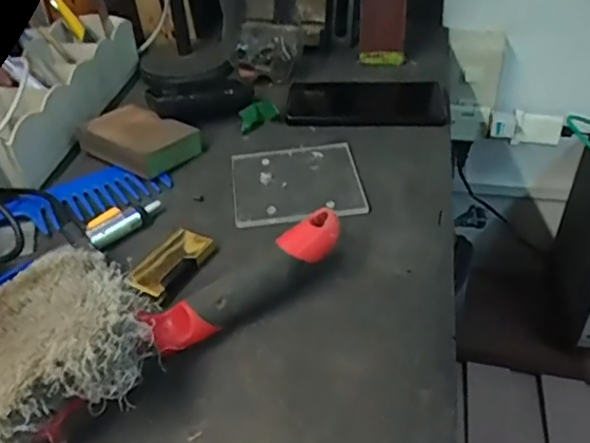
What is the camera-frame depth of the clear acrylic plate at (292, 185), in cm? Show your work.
Opposite edges: (232, 190), (359, 176)
True size parallel to the image plane ≈ 11.5 cm
Size in pixels = sqrt((359 - 232)^2 + (190 - 176)^2) = 128 px
Focal length ≈ 600 px
Depth = focal length * true size / size in pixels = 600 * 11.5 / 128 = 53.9 cm
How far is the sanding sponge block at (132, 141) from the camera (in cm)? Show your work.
Opposite edges: (88, 121), (188, 160)
True size parallel to the image plane ≈ 10.3 cm
Size in pixels = sqrt((188 - 88)^2 + (160 - 121)^2) = 107 px
Depth = focal length * true size / size in pixels = 600 * 10.3 / 107 = 57.8 cm
